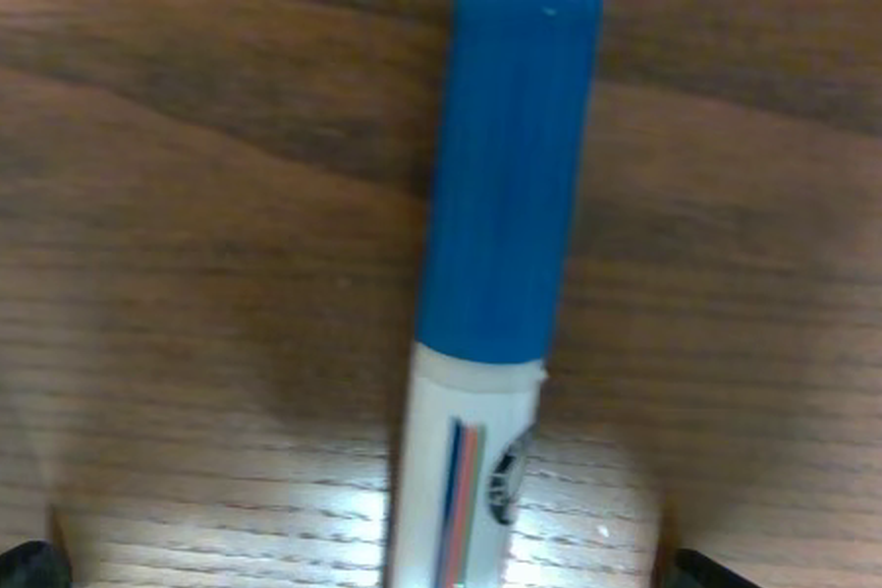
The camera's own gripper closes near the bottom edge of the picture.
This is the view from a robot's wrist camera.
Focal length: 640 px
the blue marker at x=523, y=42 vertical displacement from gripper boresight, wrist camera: Up 7 cm.
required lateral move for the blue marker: Right.
